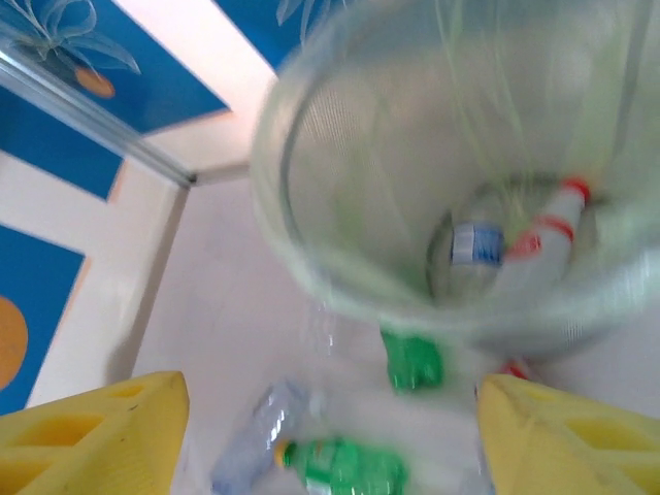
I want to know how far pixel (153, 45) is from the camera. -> Roughly 0.559 m from the viewpoint.
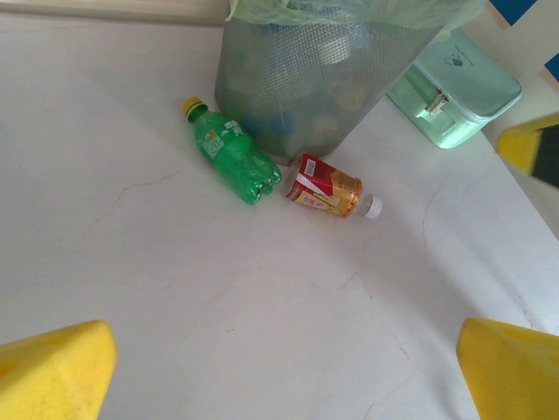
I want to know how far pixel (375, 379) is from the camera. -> Roughly 0.393 m from the viewpoint.
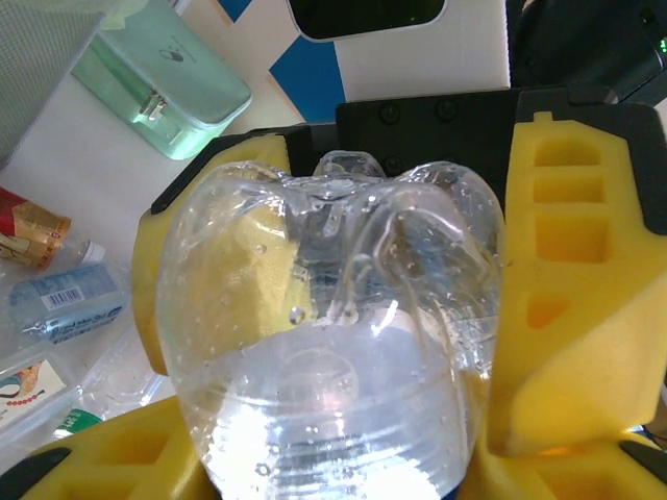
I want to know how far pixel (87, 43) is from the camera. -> Roughly 0.345 m from the viewpoint.
